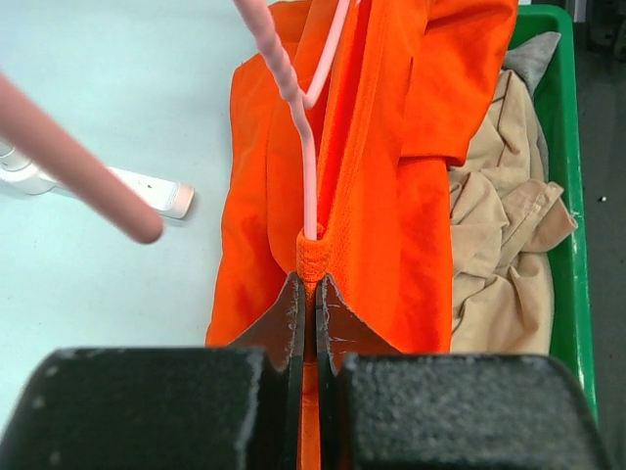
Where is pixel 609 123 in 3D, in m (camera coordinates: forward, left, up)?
(0.342, -0.266, 0.103)

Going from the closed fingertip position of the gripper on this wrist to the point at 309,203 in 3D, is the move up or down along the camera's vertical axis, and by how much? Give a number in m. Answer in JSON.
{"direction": "up", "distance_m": 0.029}

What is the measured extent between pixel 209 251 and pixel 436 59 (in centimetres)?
24.9

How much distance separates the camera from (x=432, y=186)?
275 mm

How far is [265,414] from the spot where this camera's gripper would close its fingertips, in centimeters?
10.7

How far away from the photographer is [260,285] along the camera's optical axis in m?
0.272

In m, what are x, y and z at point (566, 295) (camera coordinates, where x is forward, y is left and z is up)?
(0.255, -0.169, -0.039)

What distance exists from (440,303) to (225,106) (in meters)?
0.287

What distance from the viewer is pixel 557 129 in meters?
0.293

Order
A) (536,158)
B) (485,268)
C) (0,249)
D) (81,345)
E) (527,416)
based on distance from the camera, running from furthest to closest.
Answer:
(0,249), (81,345), (536,158), (485,268), (527,416)

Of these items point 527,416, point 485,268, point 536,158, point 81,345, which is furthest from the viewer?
point 81,345

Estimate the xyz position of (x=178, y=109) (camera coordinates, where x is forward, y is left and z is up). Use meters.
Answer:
(0.398, 0.144, 0.135)

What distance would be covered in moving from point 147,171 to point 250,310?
20.6 cm

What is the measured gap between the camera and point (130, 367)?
1.34 inches

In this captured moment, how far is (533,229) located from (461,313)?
7.9 centimetres

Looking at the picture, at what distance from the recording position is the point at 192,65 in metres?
0.412

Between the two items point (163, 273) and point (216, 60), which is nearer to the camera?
point (163, 273)

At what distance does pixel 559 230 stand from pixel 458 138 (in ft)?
0.308

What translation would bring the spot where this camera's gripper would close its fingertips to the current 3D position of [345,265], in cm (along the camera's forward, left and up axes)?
(0.1, -1.3, 0.7)

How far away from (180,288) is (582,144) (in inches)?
15.14

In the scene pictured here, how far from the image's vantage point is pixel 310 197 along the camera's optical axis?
0.130m

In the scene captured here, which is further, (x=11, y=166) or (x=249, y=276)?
(x=11, y=166)

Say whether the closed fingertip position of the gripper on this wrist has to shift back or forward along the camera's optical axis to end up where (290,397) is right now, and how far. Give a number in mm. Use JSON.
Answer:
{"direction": "back", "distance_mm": 98}

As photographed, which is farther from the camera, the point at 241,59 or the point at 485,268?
the point at 241,59

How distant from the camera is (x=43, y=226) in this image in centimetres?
37.5

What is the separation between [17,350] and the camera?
342mm

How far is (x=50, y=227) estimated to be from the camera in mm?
374
